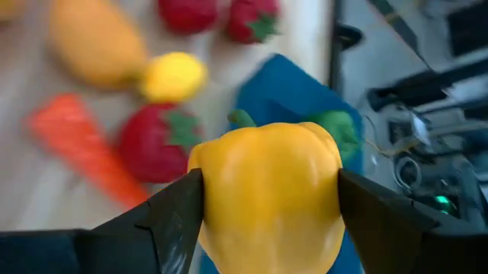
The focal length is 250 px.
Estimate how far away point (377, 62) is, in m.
2.71
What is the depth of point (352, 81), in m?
2.30
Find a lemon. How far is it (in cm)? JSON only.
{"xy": [177, 72], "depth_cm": 22.0}
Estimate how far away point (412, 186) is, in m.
2.44
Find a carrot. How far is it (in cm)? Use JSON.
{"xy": [62, 125], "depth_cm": 17.3}
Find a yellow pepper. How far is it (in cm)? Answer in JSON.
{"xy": [271, 232], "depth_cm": 9.4}
